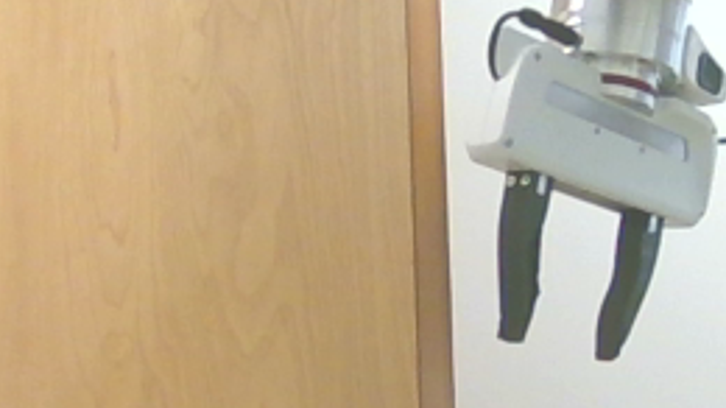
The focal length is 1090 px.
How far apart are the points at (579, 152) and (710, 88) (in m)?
0.114
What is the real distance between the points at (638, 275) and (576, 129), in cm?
11.1
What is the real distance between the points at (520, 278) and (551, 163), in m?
0.072
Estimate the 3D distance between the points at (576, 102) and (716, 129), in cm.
12.1
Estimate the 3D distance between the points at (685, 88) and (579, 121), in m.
0.092
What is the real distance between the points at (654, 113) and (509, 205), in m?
0.122
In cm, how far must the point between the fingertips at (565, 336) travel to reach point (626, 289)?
5.6
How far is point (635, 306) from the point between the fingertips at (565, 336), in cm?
5.6
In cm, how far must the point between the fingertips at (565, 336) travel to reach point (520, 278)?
5.9
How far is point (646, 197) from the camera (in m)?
0.708
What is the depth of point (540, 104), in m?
0.656
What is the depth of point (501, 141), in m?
0.644
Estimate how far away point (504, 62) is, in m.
0.651
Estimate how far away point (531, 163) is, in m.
0.665
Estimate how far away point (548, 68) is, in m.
0.658
